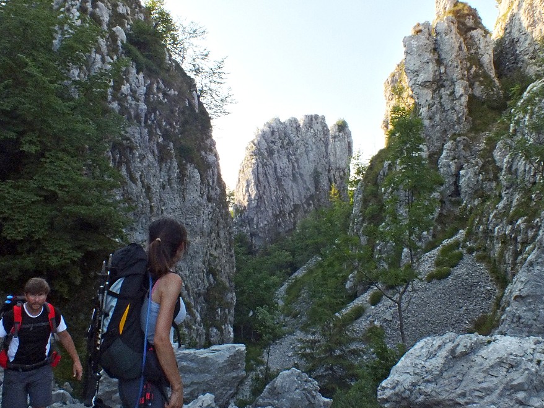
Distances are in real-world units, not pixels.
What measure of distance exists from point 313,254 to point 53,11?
44.8 meters

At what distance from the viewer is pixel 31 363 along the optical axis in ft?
18.2

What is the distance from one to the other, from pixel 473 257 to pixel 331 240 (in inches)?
425

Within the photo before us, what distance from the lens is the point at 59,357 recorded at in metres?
6.00

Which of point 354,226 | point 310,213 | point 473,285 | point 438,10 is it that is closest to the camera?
point 473,285

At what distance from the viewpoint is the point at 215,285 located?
92.5 ft

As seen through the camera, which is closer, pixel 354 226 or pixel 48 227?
pixel 48 227

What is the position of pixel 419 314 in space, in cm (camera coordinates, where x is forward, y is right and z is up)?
(2190, 769, -571)

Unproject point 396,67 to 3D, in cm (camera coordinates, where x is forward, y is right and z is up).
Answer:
(5206, 1580, 1737)

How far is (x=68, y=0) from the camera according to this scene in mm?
22948

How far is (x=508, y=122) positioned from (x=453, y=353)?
91.5 feet

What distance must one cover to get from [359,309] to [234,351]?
16534mm

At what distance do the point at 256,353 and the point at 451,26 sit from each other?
38.5m

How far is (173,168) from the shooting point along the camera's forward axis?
2655cm

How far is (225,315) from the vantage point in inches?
1091

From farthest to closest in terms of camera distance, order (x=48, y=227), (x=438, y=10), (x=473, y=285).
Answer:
(x=438, y=10)
(x=473, y=285)
(x=48, y=227)

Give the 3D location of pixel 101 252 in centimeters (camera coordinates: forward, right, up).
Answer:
(1429, -582, -165)

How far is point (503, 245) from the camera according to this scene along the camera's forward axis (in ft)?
68.5

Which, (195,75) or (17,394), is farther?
(195,75)

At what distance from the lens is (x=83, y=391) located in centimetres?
365

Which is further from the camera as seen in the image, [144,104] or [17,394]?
[144,104]

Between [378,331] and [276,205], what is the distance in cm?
6196

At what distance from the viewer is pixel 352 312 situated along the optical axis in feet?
84.3
